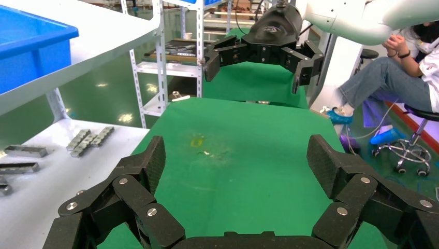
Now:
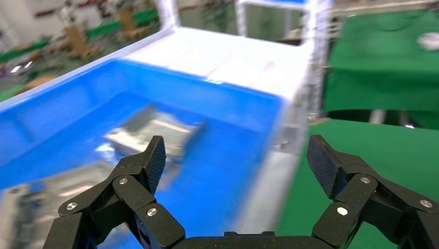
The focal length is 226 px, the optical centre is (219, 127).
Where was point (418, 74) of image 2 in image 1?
[270, 72]
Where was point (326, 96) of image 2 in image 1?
[205, 88]
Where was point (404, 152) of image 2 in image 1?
[239, 117]
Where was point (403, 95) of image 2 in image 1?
[263, 89]
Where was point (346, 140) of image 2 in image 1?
[198, 111]
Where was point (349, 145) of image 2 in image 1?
[199, 114]
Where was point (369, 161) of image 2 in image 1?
[210, 124]
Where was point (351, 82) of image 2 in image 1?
[224, 76]
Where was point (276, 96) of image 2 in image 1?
[59, 21]
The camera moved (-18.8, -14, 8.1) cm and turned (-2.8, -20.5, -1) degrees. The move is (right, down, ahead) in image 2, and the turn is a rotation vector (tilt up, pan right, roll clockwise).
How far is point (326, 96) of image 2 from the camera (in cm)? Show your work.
Match in image 1: (205, 88)
Lens distortion: small
Without the rotation = (205, 88) rotated by (2.8, 20.5, 1) degrees = (289, 75)
Shift in x = 289 - 326 = -37 px
Pixels from centre = 289 - 219 = 70 px
Depth = (focal length * move right - pixels from centre * move ahead) / shift = (226 * (-18.8) - 70 * 8.1) / (-37) = (-4248.8 - 567) / (-37) = -4815.8 / (-37) = 130.2 cm
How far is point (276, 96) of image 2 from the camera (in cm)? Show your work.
Match in image 1: (59, 21)
Lens distortion: small
Without the rotation = (59, 21) rotated by (2.8, 20.5, 1) degrees = (159, 23)
Shift in x = 159 - 276 = -117 px
Pixels from centre = 159 - 219 = -60 px
Depth = (focal length * move right - pixels from centre * move ahead) / shift = (226 * (-18.8) - (-60) * 8.1) / (-117) = (-4248.8 - (-486)) / (-117) = -3762.8 / (-117) = 32.2 cm
